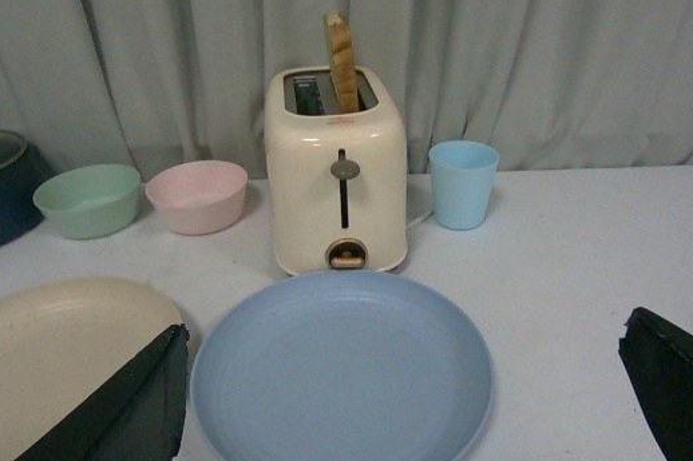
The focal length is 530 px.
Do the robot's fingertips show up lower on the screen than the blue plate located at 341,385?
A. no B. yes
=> A
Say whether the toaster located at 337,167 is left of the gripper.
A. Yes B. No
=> A
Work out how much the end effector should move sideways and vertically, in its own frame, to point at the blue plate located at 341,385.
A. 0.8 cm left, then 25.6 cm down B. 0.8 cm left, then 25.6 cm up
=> A
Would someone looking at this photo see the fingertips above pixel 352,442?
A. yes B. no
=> A
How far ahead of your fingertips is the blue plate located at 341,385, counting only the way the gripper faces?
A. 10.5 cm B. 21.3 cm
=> B
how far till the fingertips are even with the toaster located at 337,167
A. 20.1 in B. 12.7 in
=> B
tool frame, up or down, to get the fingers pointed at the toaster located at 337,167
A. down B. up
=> A
